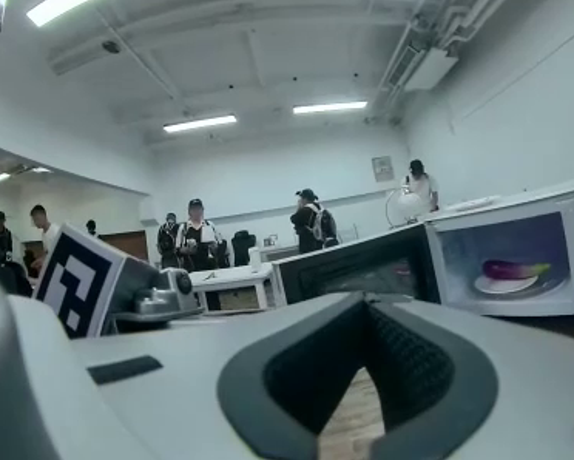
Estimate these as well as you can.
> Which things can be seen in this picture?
Microwave, eggplant, plate, black-and-white marker, gripper, people, ceiling lights
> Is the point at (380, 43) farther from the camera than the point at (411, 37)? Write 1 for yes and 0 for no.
1
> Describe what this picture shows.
A gripper's view of a white room shows an open microwave with a purple eggplant on a plate inside, a black-and-white marker on the left, and several people in the background.
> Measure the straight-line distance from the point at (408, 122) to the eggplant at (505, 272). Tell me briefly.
approx 15.1 feet
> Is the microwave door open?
Yes, it is open.
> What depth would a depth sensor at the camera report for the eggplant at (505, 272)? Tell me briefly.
About 1.3 feet from the camera.
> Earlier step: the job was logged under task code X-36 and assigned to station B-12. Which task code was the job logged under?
The job was logged under task code X-36.
